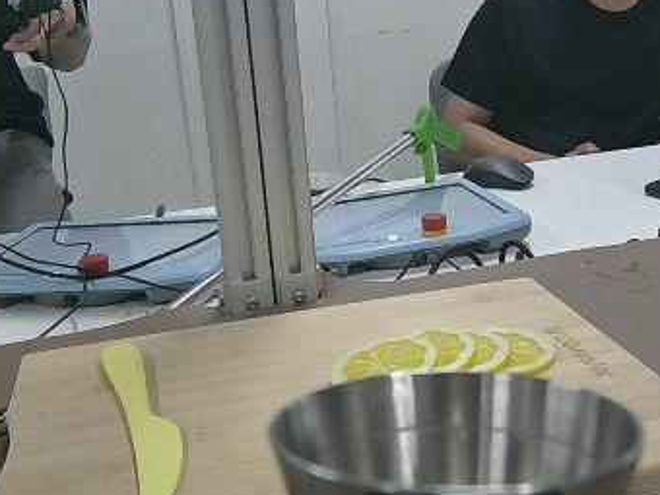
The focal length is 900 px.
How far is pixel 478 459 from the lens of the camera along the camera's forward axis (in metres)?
0.144

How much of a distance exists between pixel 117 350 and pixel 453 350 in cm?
19.3

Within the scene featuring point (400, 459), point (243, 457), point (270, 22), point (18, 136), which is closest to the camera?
point (400, 459)

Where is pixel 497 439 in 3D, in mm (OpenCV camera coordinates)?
(27, 31, 144)

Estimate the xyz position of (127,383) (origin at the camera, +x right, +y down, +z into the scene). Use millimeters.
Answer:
(-108, 73, 488)

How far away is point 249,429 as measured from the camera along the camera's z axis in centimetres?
43.9

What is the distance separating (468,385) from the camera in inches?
5.83

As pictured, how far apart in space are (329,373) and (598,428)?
1.175ft

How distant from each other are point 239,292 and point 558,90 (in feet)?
3.960

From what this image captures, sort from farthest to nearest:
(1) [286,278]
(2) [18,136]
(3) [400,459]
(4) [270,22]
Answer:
(2) [18,136]
(1) [286,278]
(4) [270,22]
(3) [400,459]

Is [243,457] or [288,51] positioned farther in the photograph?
[288,51]

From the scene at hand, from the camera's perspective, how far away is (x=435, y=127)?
1307 mm

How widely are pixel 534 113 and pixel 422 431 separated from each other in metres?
1.628

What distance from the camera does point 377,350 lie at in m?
0.495

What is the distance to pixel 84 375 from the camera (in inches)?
20.19

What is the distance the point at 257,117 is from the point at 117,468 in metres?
0.256

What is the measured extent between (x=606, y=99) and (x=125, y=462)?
142.3 cm

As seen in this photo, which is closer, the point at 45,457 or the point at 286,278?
the point at 45,457

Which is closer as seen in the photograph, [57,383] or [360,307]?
[57,383]

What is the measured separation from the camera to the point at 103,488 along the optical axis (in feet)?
1.314

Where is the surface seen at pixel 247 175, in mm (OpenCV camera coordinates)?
(-53, -47, 592)

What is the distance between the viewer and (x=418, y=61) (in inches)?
103.87

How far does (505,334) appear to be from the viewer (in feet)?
1.682
